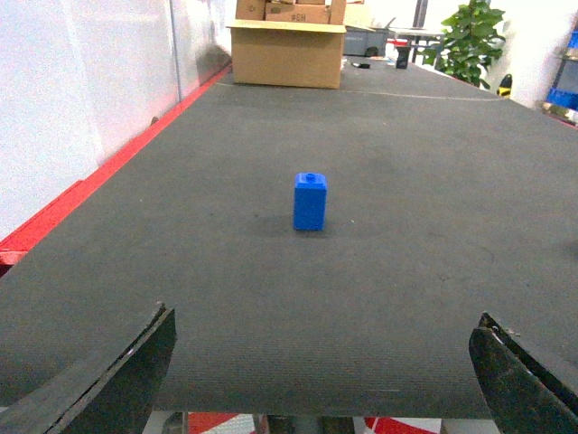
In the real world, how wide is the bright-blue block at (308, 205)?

The bright-blue block at (308, 205): about 0.044 meters.

